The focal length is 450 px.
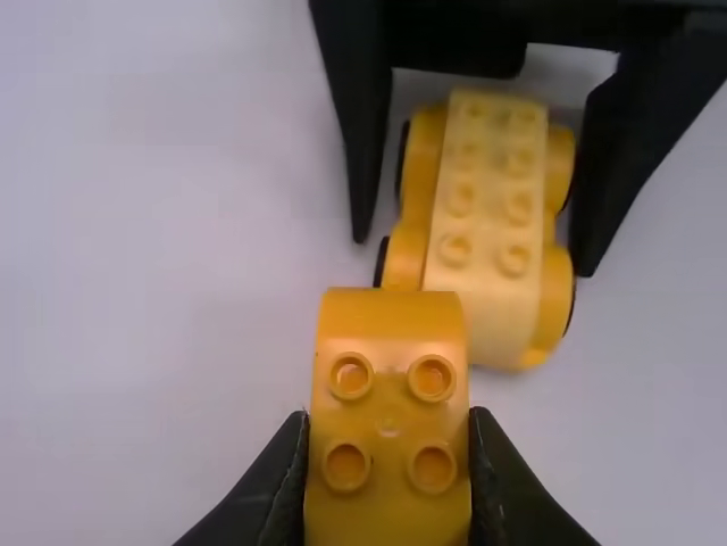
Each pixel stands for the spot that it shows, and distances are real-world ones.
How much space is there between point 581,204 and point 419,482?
0.373 feet

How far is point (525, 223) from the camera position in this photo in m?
0.128

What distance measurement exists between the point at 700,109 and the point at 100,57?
240 millimetres

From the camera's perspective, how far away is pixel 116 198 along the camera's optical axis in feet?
0.583

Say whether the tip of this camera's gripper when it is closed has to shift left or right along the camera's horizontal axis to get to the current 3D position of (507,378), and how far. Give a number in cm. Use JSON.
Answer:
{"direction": "right", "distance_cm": 4.5}

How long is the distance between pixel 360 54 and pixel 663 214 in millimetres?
132

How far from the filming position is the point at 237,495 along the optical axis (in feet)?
0.199

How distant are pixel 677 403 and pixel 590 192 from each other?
0.076 metres

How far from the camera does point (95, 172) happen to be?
0.598 ft

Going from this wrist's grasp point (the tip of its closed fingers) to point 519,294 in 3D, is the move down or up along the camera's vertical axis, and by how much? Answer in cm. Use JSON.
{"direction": "up", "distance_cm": 3.0}

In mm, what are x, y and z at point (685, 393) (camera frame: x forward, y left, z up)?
(148, -105, -39)

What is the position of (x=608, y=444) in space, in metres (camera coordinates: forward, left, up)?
(0.142, -0.076, -0.054)

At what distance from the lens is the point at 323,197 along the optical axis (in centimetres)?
17.7

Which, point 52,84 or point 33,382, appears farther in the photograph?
point 52,84

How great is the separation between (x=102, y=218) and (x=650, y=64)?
0.196m

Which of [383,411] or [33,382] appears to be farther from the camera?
[33,382]

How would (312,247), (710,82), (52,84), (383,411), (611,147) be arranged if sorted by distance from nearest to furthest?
(383,411)
(710,82)
(611,147)
(312,247)
(52,84)

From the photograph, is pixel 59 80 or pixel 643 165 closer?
pixel 643 165

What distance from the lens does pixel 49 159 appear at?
0.185 metres

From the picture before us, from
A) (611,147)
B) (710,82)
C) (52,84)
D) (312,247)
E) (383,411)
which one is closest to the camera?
(383,411)

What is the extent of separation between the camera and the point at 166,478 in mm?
140

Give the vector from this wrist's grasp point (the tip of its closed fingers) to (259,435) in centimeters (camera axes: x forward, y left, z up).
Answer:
(5.0, 3.8, -1.7)

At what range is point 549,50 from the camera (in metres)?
0.203

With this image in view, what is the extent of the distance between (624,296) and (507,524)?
129 mm

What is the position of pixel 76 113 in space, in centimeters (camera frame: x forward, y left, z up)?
(19.4, 13.1, 7.2)

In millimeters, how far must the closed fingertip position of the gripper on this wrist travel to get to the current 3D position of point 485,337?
46

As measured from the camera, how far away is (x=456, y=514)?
83 mm
